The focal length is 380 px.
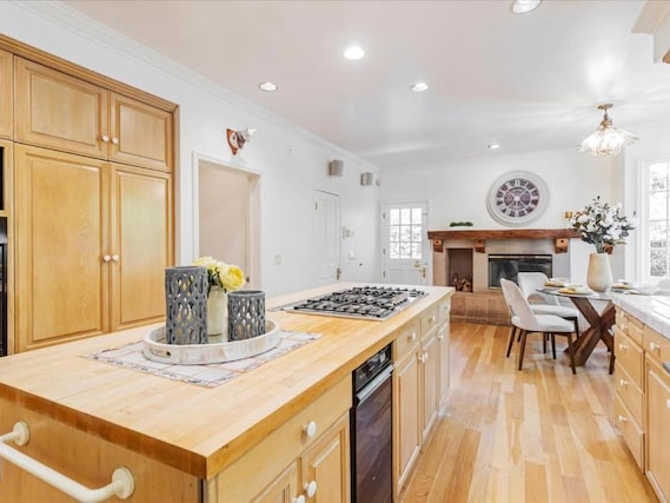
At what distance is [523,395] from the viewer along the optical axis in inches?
121

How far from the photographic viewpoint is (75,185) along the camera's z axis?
7.48 ft

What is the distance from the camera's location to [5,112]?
1955 mm

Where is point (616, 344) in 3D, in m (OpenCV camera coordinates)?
(1.77, 0.58, 2.39)

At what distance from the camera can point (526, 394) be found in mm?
3091

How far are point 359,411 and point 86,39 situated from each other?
2651mm

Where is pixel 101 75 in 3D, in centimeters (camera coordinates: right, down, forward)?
(-148, -111, 238)

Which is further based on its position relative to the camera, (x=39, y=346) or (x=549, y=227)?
(x=549, y=227)

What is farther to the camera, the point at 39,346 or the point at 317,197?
the point at 317,197

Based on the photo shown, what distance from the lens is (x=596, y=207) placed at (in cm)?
360

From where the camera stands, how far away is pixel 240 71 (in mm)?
2963

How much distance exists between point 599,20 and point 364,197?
13.8 feet

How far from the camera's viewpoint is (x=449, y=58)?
278 centimetres

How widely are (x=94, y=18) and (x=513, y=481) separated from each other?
3.51 meters

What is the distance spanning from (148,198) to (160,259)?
1.50ft

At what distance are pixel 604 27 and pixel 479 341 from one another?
3.50 metres

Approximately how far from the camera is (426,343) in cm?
218

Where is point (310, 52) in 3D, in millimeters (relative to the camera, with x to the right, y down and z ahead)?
(-176, -1414, 2680)

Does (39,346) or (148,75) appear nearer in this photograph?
(39,346)

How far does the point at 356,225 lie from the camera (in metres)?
5.96

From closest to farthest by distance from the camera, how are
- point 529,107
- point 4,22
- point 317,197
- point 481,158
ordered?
1. point 4,22
2. point 529,107
3. point 317,197
4. point 481,158

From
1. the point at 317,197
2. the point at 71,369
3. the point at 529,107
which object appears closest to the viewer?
the point at 71,369

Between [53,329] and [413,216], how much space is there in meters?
5.49
